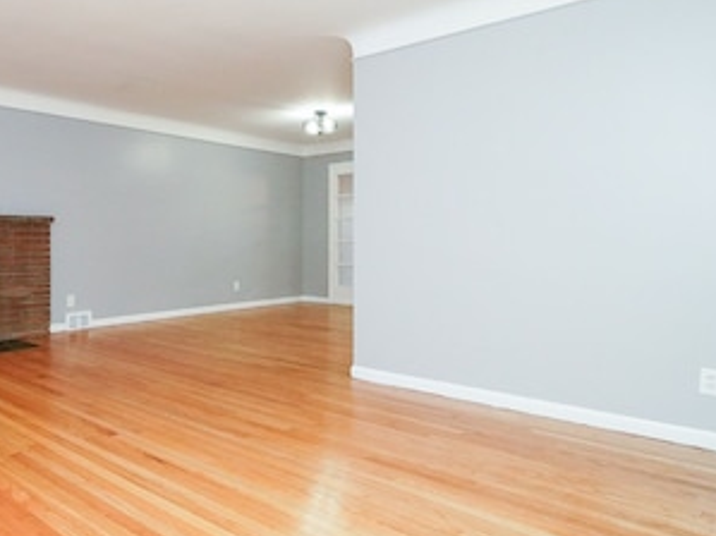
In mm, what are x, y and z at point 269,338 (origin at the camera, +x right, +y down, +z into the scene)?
(-876, 661, 5416)

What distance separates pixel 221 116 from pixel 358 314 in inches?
126

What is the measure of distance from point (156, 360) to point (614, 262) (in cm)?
298

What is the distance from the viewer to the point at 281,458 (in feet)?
8.23

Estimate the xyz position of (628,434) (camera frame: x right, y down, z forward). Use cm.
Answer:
(121, 79, 325)

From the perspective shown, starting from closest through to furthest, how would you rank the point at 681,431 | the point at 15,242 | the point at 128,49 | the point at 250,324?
the point at 681,431 < the point at 128,49 < the point at 15,242 < the point at 250,324

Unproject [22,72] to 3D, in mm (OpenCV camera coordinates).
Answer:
(-2664, -1568, 4099)

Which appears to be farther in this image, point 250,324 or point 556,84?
point 250,324

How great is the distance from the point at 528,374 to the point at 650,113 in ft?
4.63

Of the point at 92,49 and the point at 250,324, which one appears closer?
the point at 92,49

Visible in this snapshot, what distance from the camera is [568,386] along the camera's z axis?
3.40 meters

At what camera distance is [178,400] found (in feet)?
10.6

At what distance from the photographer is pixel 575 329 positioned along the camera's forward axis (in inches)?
133

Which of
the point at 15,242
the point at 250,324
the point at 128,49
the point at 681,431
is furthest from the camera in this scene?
the point at 250,324

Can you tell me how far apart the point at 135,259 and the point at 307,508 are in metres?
4.54

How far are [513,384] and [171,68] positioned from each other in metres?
3.23

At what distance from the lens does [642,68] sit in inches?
126

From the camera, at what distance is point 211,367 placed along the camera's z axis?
162 inches

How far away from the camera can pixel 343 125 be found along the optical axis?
6.89 meters

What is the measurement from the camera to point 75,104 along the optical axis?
201 inches

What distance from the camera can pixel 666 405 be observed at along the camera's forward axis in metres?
3.21

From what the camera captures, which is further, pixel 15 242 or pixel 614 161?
pixel 15 242

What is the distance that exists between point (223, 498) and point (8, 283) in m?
3.71
